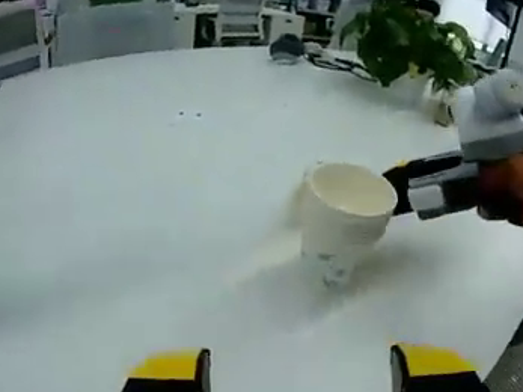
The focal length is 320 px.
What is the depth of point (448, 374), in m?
0.078
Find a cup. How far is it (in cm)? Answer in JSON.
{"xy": [354, 220], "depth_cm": 23.6}
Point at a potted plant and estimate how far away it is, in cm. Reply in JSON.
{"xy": [404, 47], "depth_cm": 72.4}
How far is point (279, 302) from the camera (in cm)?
28.9
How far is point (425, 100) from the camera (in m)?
0.968
